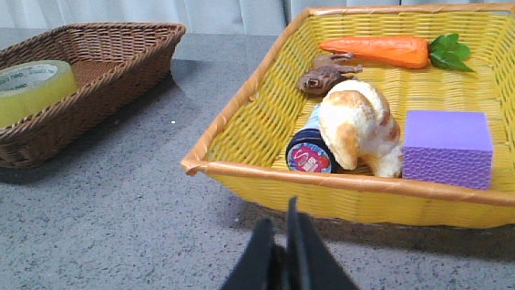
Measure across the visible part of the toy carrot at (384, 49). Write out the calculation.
Real size ≈ 19.1 cm
Endpoints: (320, 47), (469, 52)
Size in the image = √((469 − 320)² + (52 − 47)²) = 149 px
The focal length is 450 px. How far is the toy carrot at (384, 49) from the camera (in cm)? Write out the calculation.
Distance from the camera = focal length × real size ÷ size in the image = 450 × 19.1 ÷ 149 = 57.7 cm
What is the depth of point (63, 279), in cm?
33.9
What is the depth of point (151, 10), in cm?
89.6
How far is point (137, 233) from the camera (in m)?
0.376
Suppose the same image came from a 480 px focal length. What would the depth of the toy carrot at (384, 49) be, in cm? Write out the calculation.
Distance from the camera = focal length × real size ÷ size in the image = 480 × 19.1 ÷ 149 = 61.5 cm
